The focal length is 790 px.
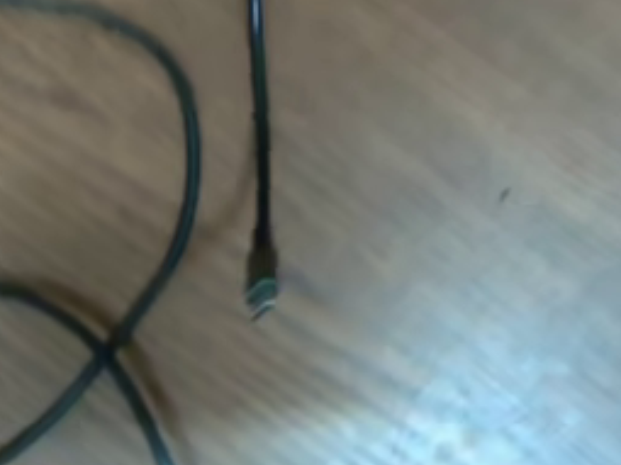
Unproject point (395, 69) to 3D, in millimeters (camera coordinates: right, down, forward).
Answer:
(30, -59, 290)

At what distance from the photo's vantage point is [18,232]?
0.28m

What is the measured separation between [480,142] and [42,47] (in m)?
0.16

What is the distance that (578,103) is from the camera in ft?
0.96

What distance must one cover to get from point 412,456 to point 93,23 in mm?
193

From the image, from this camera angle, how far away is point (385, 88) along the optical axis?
0.949 feet

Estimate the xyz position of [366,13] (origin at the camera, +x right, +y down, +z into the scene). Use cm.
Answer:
(1.9, -7.9, 29.1)

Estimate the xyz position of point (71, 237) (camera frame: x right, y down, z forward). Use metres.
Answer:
(-0.086, 0.002, 0.278)

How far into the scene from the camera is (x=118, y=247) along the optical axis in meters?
0.28

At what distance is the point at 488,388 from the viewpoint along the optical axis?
28.4 cm

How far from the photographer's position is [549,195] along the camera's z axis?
291 millimetres

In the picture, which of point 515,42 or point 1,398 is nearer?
point 1,398

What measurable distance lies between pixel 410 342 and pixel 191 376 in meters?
0.08

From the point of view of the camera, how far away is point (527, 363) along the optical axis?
286 mm

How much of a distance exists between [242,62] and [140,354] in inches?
4.38

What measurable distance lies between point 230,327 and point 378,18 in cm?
12.4

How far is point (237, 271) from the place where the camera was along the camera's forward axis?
0.28m

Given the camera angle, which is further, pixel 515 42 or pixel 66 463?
pixel 515 42

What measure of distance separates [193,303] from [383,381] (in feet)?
0.24

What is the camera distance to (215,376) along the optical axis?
10.96 inches
